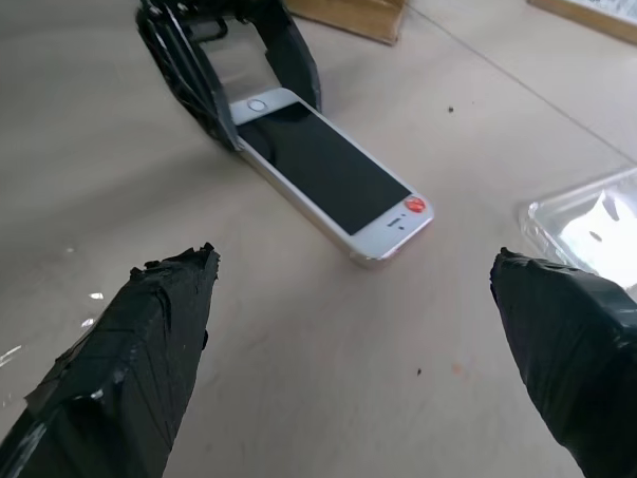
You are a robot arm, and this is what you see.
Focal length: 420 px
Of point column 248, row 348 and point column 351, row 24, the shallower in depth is point column 248, row 348.
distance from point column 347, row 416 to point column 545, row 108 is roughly 10 inches
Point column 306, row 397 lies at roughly 6 inches from the camera.
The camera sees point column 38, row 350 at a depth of 6 inches.
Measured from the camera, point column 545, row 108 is 12 inches away.
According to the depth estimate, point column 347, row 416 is 6 inches from the camera.
